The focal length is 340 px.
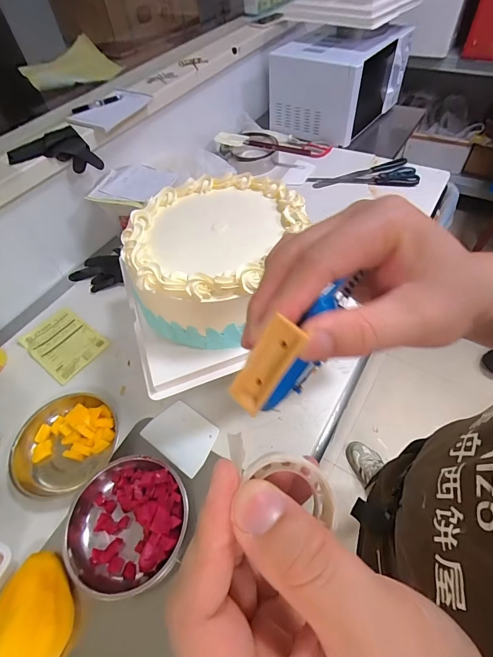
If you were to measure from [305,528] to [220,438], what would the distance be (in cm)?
52.2

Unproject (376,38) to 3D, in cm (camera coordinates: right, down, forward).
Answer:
(38.6, -86.1, 99.7)

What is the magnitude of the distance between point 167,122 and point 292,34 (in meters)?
0.522

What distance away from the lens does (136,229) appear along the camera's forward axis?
0.546 meters

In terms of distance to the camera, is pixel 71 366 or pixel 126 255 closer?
pixel 126 255

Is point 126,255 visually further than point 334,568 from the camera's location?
Yes

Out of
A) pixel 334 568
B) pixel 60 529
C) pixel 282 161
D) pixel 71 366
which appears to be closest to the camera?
pixel 334 568

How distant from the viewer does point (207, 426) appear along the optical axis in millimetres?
621

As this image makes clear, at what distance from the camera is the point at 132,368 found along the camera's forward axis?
0.726 meters

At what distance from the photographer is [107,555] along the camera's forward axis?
0.507 metres

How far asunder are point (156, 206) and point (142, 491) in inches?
19.04

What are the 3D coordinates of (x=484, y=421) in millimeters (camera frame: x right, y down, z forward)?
(224, 87, 315)

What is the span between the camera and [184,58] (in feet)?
3.315

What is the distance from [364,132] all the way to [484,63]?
733 mm

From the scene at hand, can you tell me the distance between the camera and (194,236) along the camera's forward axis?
56.3 centimetres

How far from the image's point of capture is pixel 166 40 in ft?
4.258

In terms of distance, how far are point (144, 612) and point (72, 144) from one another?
951 mm

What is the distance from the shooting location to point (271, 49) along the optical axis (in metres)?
1.126

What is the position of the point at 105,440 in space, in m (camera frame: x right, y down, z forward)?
(-0.259, 0.206, 0.616)

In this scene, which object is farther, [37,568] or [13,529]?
[13,529]

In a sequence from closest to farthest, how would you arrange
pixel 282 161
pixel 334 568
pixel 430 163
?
1. pixel 334 568
2. pixel 282 161
3. pixel 430 163

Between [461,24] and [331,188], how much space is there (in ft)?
3.256

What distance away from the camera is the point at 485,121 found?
1799mm
